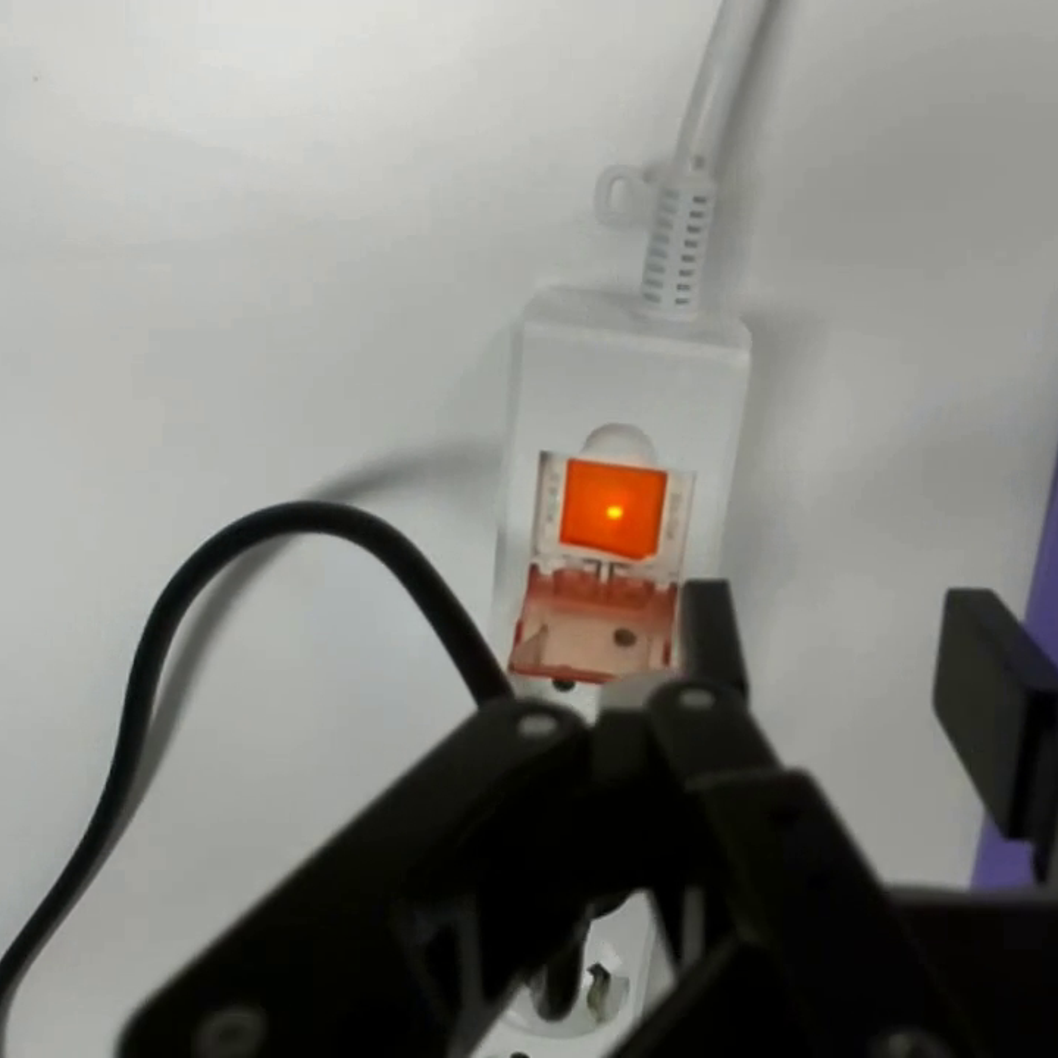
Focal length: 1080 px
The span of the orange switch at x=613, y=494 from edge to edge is 2.2 centimeters.
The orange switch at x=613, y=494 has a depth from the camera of 23.8 centimeters.
